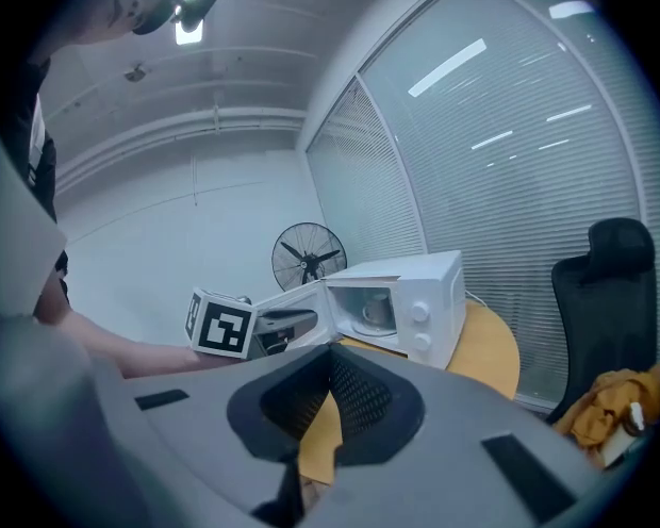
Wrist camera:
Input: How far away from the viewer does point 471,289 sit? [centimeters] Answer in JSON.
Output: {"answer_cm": 67.3}
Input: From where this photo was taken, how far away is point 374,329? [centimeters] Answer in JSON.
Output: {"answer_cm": 53.5}
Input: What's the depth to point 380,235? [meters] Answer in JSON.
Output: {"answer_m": 1.154}
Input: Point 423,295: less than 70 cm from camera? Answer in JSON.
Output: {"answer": true}
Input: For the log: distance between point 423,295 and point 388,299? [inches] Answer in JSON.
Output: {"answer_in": 10.2}
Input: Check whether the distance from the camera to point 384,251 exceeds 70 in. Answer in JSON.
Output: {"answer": false}
